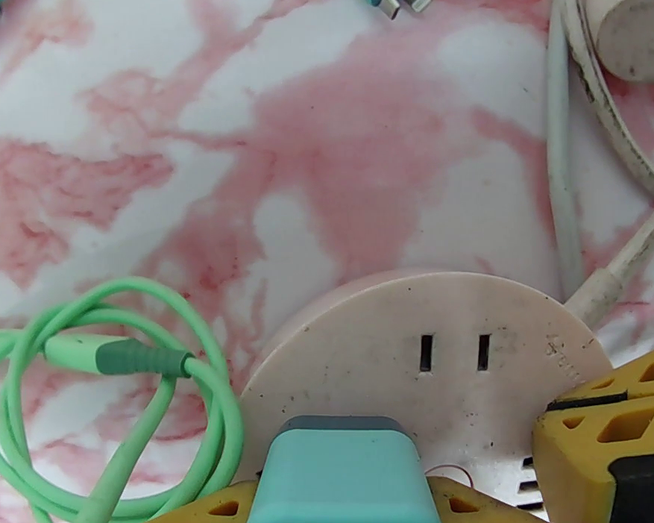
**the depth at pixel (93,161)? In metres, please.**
approximately 0.128 metres

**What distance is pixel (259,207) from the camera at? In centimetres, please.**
approximately 12.9 centimetres

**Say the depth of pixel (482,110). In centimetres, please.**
approximately 13.0 centimetres

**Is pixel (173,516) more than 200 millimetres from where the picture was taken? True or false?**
false

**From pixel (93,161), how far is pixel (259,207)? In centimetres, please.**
approximately 5.0 centimetres

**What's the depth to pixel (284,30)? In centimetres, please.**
approximately 12.8 centimetres

